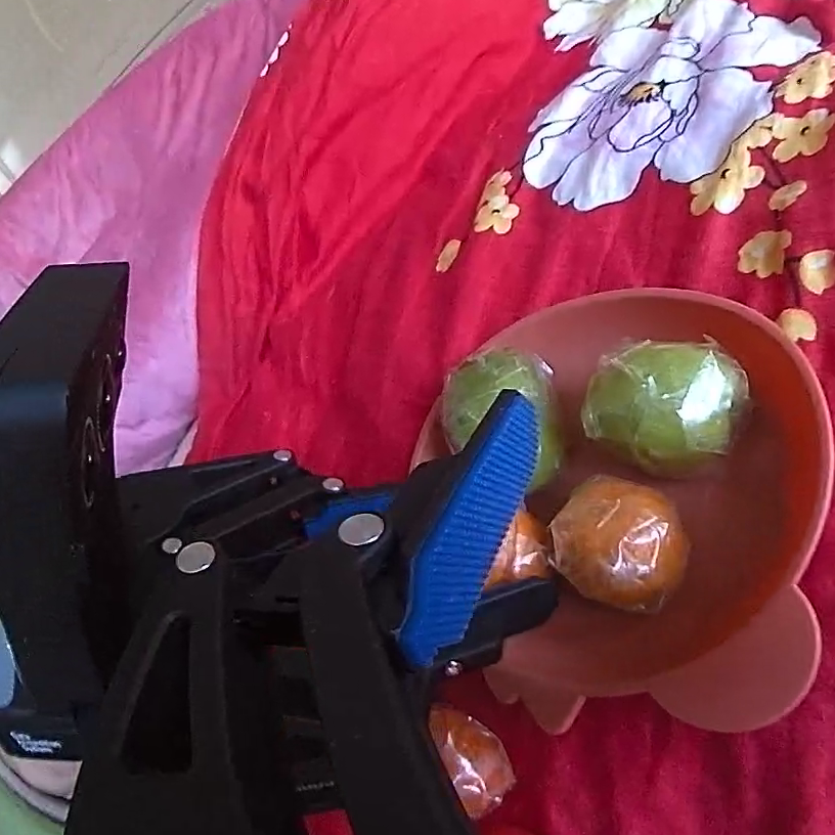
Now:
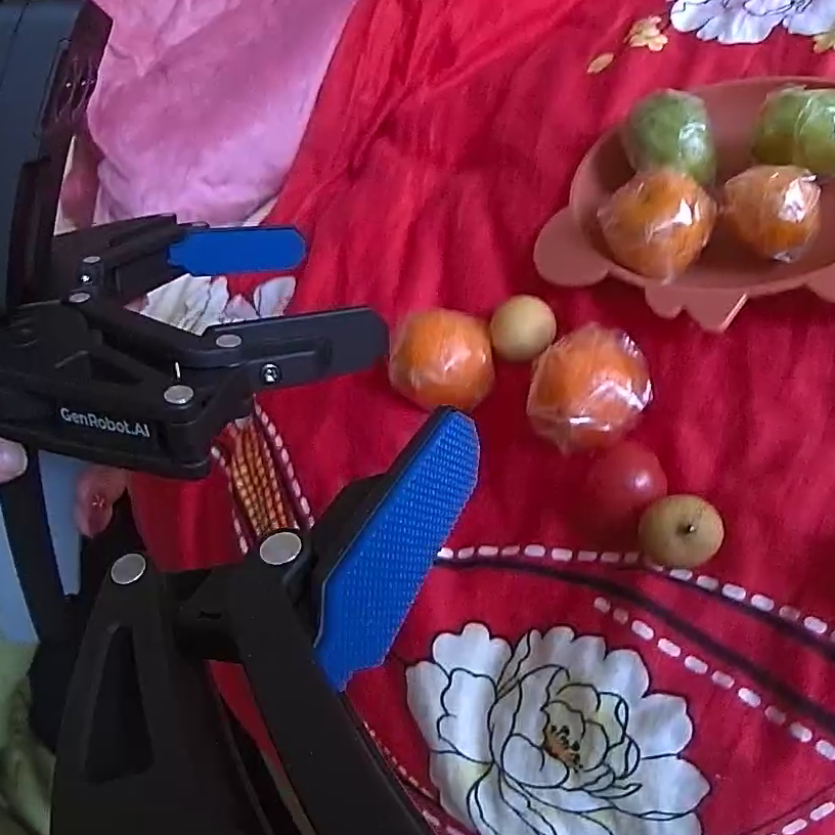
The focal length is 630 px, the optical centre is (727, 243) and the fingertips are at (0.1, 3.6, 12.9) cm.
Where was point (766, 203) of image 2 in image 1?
[593, 570]
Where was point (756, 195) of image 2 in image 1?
[580, 557]
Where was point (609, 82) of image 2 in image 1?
[451, 295]
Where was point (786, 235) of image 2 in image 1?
[632, 599]
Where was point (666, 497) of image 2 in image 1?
out of view
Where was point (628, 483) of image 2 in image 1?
out of view
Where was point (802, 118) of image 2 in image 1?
[636, 417]
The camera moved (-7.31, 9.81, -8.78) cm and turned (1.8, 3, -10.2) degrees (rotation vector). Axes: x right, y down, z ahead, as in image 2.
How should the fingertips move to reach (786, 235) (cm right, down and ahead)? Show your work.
Same point in image 1: (632, 599)
Lens distortion: too large to triangulate
Estimated depth ≈ 23.5 cm
Right of the camera = (x − centre x) × depth / focal length = (786 − 727) × 23.5 / 630 = 2.2 cm
Down from the camera = (y − centre y) × depth / focal length = (235 − 243) × 23.5 / 630 = -0.3 cm
Offset = (right, down, depth) − fingertips = (2.2, -0.3, 23.5) − (0.1, 3.6, 12.9) = (2.1, -3.9, 10.6) cm
Would closing now pinch that exact spot? no
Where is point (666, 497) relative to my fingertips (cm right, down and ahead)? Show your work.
Same point in image 1: out of view, so can't triangulate
Estimated depth ≈ 17.3 cm
Right of the camera ≈ -1.8 cm
Down from the camera ≈ 7.4 cm
Offset = (right, down, depth) − fingertips = (-1.8, 7.4, 17.3) − (0.1, 3.6, 12.9) = (-1.9, 3.8, 4.4) cm
Would closing now pinch that exact spot? no
